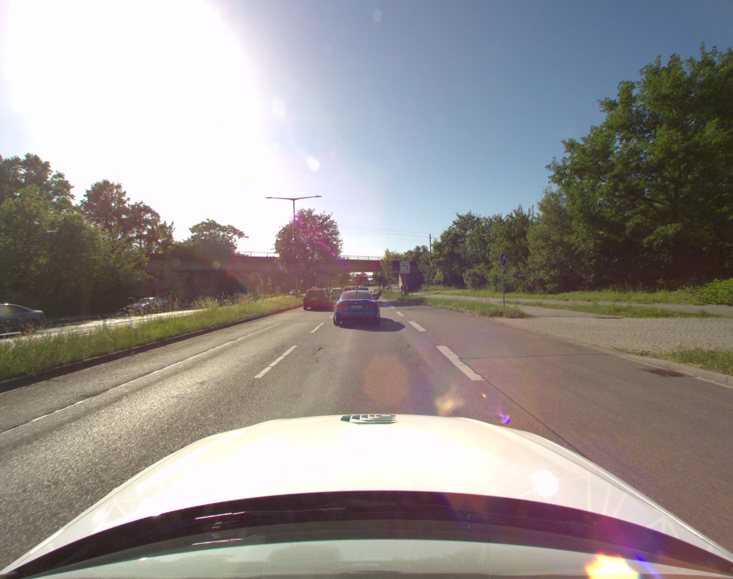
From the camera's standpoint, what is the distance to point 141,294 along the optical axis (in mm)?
38608

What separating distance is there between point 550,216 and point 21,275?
38.0m

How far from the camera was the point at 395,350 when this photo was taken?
8.30 m

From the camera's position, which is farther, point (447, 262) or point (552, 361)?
point (447, 262)

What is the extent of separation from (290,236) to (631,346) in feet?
112

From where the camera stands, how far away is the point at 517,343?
8784 millimetres

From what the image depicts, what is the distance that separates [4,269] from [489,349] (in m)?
33.7

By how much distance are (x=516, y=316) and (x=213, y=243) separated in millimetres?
56754

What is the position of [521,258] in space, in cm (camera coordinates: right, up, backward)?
(1372, 276, -3000)

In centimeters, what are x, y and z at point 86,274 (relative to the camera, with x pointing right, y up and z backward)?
(-2494, 134, -2977)

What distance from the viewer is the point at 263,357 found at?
298 inches

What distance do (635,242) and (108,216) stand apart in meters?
71.6

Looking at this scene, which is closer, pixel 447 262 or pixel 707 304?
pixel 707 304

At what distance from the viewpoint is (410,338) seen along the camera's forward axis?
9980 millimetres

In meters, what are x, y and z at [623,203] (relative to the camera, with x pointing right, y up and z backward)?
(14.19, 4.71, -18.68)

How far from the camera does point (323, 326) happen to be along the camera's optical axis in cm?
1328

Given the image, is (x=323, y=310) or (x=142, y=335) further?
(x=323, y=310)

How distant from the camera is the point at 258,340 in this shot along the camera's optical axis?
1008 cm

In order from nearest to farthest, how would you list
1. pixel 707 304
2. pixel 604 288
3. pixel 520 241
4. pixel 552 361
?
1. pixel 552 361
2. pixel 707 304
3. pixel 604 288
4. pixel 520 241

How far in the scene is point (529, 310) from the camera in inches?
643

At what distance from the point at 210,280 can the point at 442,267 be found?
3737 cm

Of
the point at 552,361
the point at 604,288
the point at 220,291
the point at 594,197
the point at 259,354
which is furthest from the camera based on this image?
the point at 220,291

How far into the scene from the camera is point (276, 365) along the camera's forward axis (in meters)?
6.72
